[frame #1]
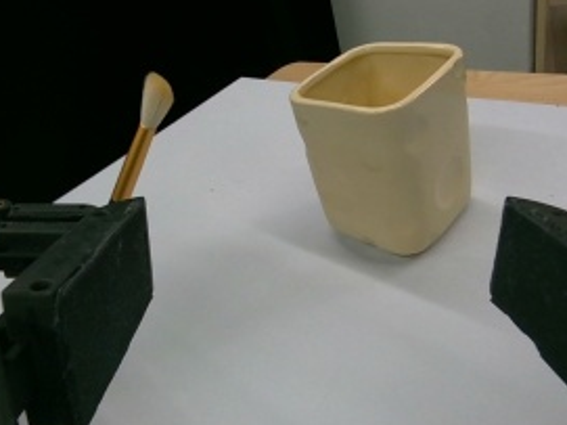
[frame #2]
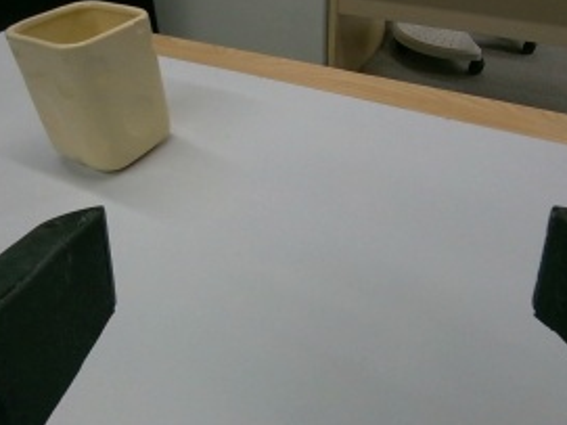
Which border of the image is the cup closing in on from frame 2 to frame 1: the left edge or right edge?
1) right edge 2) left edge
1
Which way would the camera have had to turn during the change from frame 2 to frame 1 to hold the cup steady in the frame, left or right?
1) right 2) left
1
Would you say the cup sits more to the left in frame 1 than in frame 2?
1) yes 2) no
2
